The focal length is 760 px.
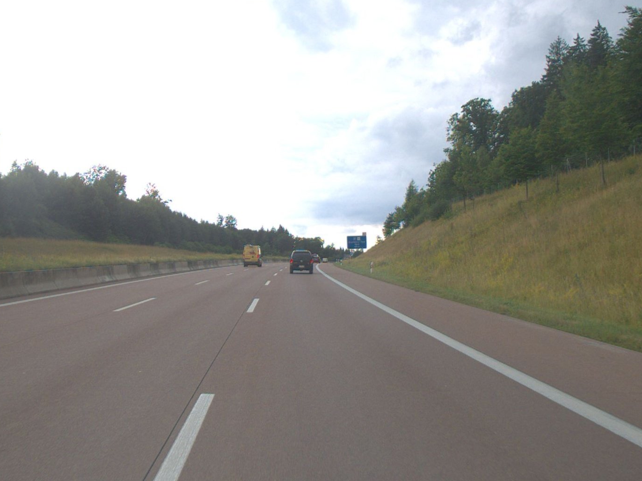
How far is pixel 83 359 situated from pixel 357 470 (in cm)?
635

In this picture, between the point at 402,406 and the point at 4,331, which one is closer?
the point at 402,406

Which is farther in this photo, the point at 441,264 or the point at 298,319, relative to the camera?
the point at 441,264

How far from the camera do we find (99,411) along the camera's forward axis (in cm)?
727

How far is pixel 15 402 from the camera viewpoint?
755 centimetres

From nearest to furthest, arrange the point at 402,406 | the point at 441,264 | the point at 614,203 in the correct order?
the point at 402,406 < the point at 614,203 < the point at 441,264

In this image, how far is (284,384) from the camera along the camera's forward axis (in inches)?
348

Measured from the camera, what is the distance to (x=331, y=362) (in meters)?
10.8

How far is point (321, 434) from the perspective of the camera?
6.47 m

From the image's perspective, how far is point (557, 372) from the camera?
399 inches

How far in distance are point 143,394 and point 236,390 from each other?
1.06 meters

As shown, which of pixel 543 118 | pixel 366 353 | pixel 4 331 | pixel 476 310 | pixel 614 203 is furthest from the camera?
pixel 543 118

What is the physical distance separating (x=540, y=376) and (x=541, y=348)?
3.08 metres

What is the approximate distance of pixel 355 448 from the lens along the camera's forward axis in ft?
19.5

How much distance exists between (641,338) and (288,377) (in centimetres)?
774

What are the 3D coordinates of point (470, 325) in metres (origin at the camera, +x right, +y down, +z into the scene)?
(3.29, 1.78, 16.82)

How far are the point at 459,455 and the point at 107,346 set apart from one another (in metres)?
7.80

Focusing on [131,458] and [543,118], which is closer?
[131,458]

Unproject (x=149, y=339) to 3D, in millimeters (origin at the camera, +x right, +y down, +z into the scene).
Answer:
(-3036, 1679, 13260)

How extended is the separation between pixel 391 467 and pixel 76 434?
8.79ft

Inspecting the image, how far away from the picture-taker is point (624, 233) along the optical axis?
28.9 metres

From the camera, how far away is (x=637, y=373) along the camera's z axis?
33.3ft

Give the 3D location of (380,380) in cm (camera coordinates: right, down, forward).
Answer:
(73, 163, 926)
